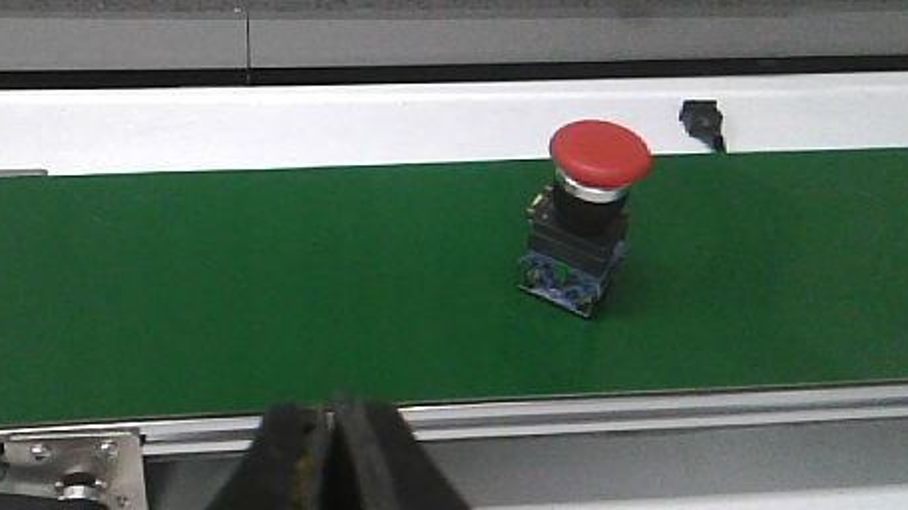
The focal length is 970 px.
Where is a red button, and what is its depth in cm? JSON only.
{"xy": [596, 152], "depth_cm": 37.9}
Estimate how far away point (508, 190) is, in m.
0.473
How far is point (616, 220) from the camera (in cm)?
39.1
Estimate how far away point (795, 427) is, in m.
0.458
